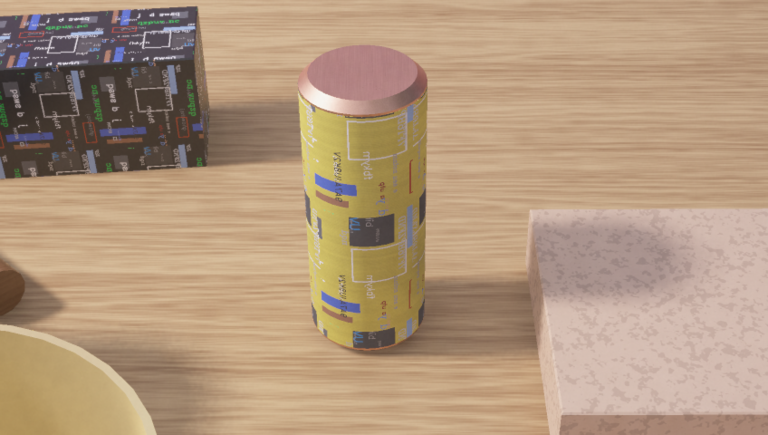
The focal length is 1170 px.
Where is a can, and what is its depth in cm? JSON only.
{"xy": [365, 193], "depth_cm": 48.0}
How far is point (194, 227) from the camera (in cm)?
61.4
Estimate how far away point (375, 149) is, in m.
0.468
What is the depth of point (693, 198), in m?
0.630
